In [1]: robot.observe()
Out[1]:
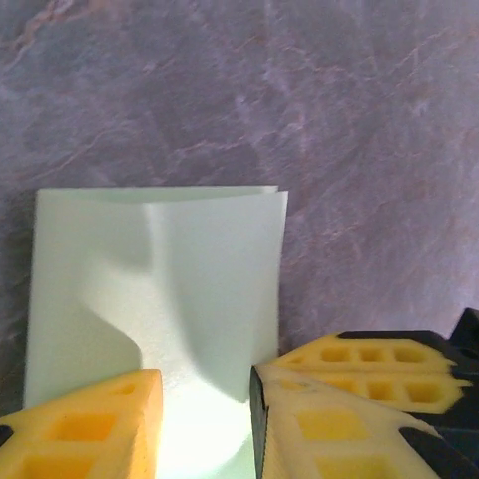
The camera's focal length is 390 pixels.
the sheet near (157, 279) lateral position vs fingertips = 1.3 cm left
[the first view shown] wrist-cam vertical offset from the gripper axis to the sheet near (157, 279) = 1.7 cm up
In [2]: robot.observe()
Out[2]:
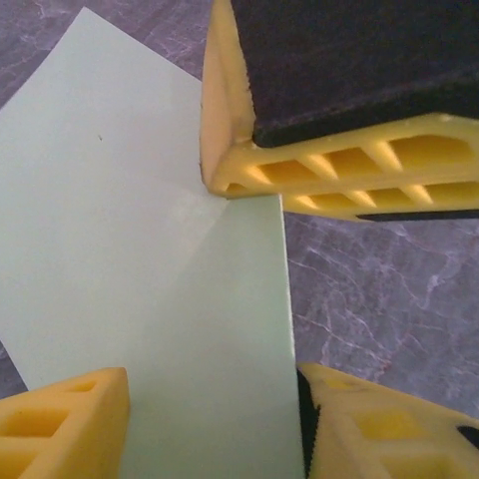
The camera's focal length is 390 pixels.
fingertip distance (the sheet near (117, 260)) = 5.0 cm
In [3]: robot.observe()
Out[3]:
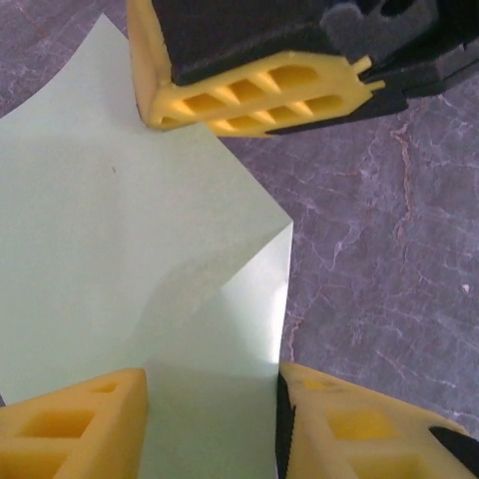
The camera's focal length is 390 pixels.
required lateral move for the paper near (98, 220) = Left
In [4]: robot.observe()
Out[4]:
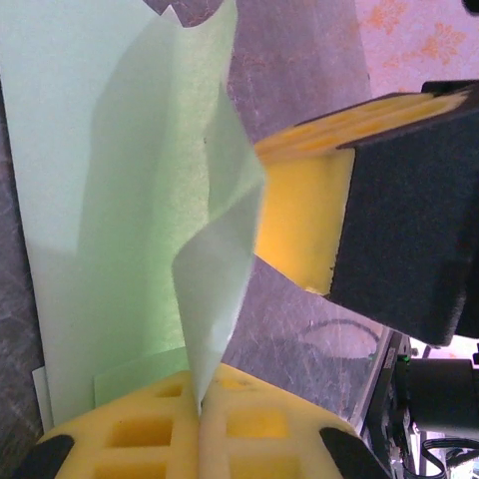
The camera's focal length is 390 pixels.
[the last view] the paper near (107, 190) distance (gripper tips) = 5.6 cm
